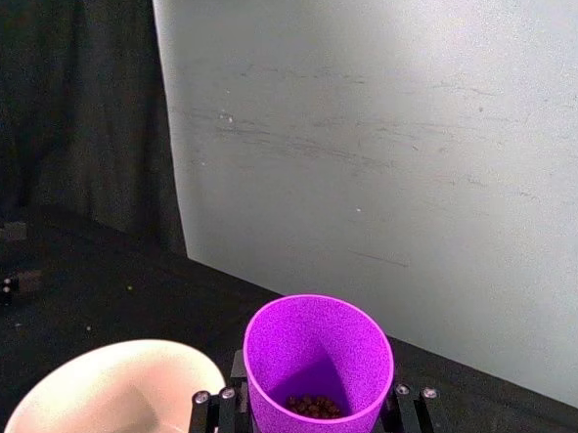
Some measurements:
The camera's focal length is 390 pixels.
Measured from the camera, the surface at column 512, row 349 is 682 millimetres away.
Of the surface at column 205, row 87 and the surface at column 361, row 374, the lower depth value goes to the surface at column 361, row 374.
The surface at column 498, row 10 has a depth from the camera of 559 millimetres.
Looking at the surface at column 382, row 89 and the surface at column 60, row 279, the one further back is the surface at column 382, row 89.
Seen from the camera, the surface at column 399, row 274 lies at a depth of 753 millimetres.
